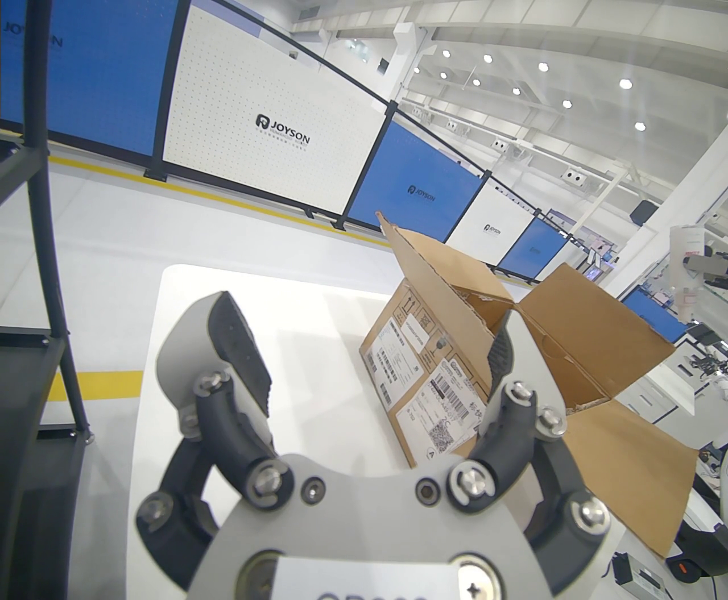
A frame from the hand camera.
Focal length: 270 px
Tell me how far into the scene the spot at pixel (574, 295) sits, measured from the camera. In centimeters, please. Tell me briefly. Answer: The depth is 48.7 cm.
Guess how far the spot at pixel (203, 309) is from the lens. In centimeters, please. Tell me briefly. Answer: Roughly 9.1 cm.
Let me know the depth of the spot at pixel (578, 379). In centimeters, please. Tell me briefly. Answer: The spot at pixel (578, 379) sits about 44.1 cm away.
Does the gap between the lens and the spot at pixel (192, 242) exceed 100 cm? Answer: yes
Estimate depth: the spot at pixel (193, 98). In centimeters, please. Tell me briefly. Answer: Approximately 164.6 cm.
